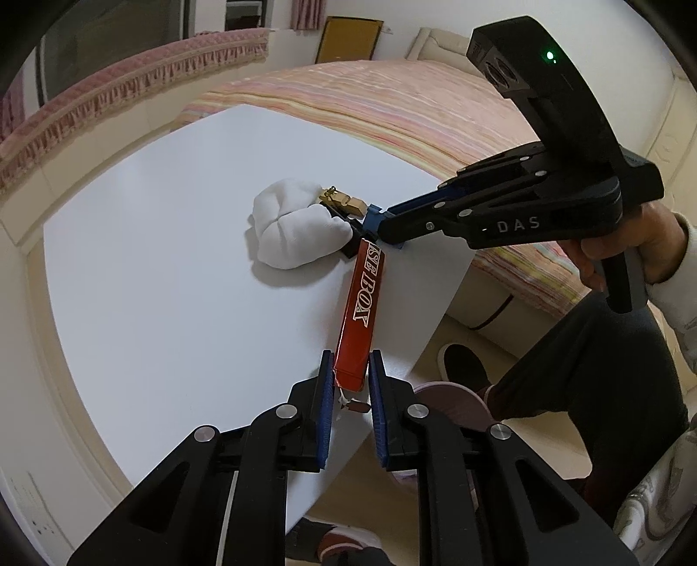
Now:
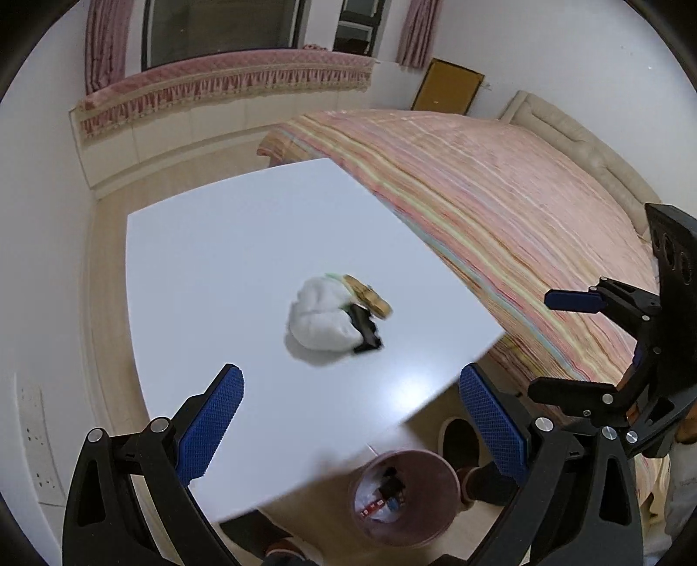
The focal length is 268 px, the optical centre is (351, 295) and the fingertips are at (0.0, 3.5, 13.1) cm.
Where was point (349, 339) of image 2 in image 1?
[342, 232]
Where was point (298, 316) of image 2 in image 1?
[261, 234]
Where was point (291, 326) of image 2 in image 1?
[255, 253]
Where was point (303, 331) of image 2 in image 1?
[276, 244]
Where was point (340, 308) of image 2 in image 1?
[314, 202]
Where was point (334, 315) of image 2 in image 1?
[312, 208]
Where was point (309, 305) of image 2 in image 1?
[273, 212]
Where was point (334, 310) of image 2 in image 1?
[308, 205]
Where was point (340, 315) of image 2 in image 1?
[318, 207]
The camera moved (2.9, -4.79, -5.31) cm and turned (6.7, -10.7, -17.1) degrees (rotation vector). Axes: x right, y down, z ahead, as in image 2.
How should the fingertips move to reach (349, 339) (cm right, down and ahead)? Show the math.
Same point in image 1: (342, 232)
Lens distortion: small
Without the rotation = (342, 232) rotated by (-6.7, 10.7, 17.1) degrees = (406, 271)
Shift in y = 271 − 339 = -68 px
Pixels from centre = 271 − 295 = -24 px
Depth = (focal length × move down − pixels from centre × move ahead) / shift = (268 × (-4.79) − (-24) × (-5.31)) / (-68) = (-1283.72 − 127.44) / (-68) = -1411.16 / (-68) = 20.8 cm
Right of the camera = (x − centre x) × depth / focal length = (349 − 351) × 20.8 / 268 = -0.2 cm
Down from the camera = (y − centre y) × depth / focal length = (339 − 295) × 20.8 / 268 = 3.4 cm
Offset = (right, down, depth) − fingertips = (-0.2, 3.4, 20.8) − (0.0, 3.5, 13.1) = (-0.2, -0.1, 7.7) cm
Between the fingers? no
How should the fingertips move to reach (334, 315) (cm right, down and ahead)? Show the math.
Same point in image 1: (312, 208)
Lens distortion: small
Without the rotation = (312, 208) rotated by (-6.7, 10.7, 17.1) degrees = (384, 241)
Shift in y = 241 − 315 = -74 px
Pixels from centre = 241 − 295 = -54 px
Depth = (focal length × move down − pixels from centre × move ahead) / shift = (268 × (-4.79) − (-54) × (-5.31)) / (-74) = (-1283.72 − 286.74) / (-74) = -1570.46 / (-74) = 21.2 cm
Right of the camera = (x − centre x) × depth / focal length = (334 − 351) × 21.2 / 268 = -1.3 cm
Down from the camera = (y − centre y) × depth / focal length = (315 − 295) × 21.2 / 268 = 1.6 cm
Offset = (right, down, depth) − fingertips = (-1.3, 1.6, 21.2) − (0.0, 3.5, 13.1) = (-1.3, -1.9, 8.1) cm
Between the fingers? no
